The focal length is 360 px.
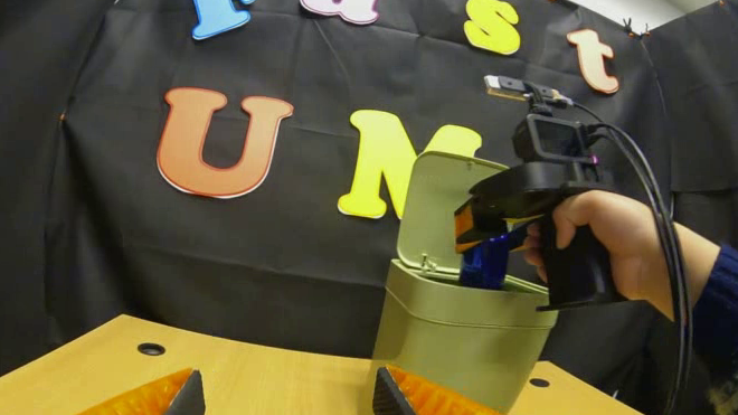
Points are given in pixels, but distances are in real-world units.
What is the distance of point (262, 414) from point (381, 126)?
73.0 centimetres

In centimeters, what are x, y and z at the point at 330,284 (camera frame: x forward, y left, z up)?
(77.6, 8.3, -19.5)

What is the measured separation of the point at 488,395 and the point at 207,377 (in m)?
0.42

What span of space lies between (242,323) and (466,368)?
1.817ft

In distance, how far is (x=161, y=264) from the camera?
0.67 m

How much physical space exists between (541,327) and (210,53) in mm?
917

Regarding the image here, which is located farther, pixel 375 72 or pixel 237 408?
pixel 375 72

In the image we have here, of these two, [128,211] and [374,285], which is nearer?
[128,211]

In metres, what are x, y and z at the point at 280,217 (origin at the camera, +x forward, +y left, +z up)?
(0.763, 0.193, -0.024)

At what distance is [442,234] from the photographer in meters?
0.52

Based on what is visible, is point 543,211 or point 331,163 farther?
point 331,163

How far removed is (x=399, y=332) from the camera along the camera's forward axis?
0.38m

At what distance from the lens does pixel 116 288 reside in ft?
2.09

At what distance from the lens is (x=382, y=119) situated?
33.75 inches

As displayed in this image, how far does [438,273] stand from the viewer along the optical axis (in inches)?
20.51

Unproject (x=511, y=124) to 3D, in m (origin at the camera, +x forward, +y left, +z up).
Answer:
(0.878, -0.385, 0.247)

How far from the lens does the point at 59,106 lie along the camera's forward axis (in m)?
0.55

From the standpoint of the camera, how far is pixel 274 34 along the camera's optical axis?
0.81 meters

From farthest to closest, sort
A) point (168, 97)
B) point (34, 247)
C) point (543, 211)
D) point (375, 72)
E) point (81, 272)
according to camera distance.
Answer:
point (375, 72) > point (168, 97) > point (81, 272) > point (34, 247) > point (543, 211)

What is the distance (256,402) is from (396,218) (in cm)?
54.2

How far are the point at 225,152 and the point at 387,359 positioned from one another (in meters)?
0.60

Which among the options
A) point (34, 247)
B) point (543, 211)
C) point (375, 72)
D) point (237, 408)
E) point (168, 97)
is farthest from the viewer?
point (375, 72)

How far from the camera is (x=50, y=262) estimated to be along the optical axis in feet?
1.79
